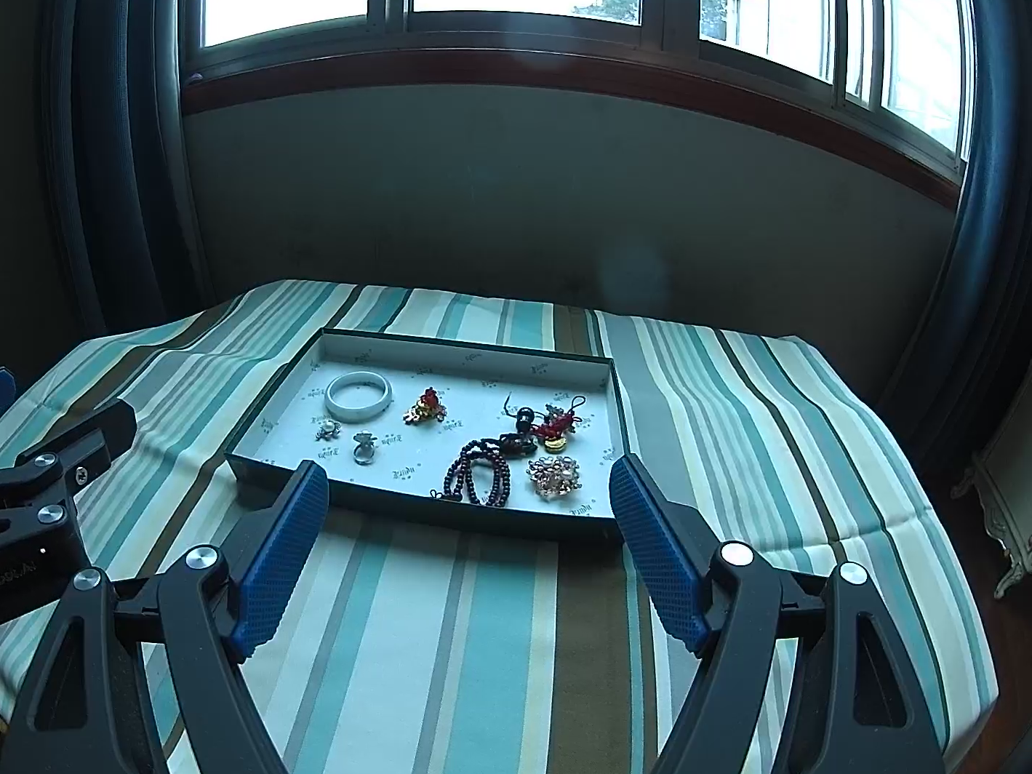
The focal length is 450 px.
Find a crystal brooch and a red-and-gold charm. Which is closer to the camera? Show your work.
Crystal brooch: pixel (556, 473), depth ≈ 35.1 cm
Red-and-gold charm: pixel (426, 408), depth ≈ 41.9 cm
Compare the depths: 35.1 < 41.9
Closer: crystal brooch
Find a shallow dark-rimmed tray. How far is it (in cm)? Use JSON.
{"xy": [421, 508], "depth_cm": 30.8}
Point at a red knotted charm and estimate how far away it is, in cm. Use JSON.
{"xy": [552, 428], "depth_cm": 39.6}
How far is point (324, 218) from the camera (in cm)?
87.8
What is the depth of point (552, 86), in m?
0.681
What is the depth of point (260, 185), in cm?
85.1
